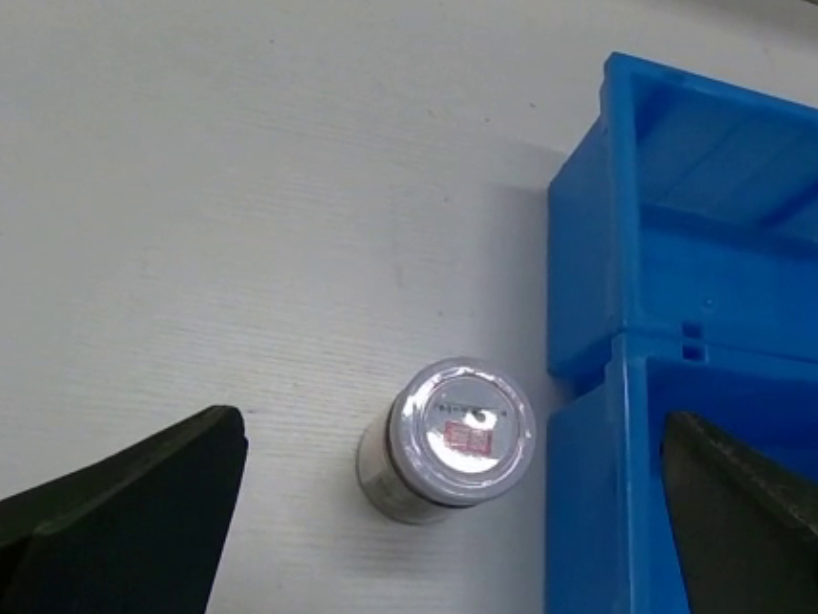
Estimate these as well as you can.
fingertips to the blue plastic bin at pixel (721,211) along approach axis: 30.3 cm
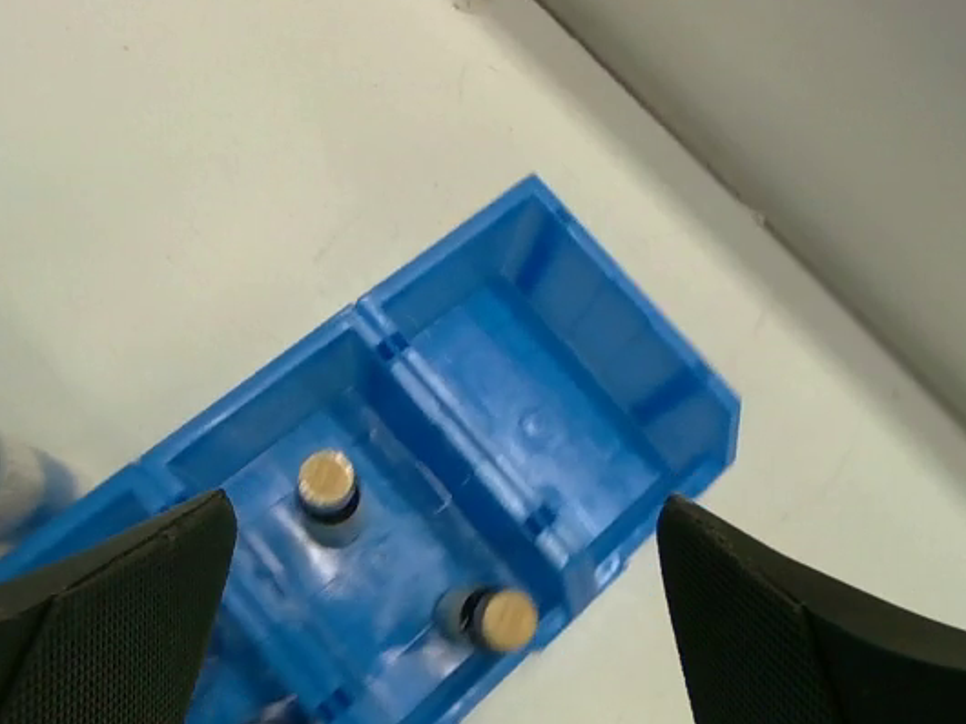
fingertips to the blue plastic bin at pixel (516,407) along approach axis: 27.6 cm
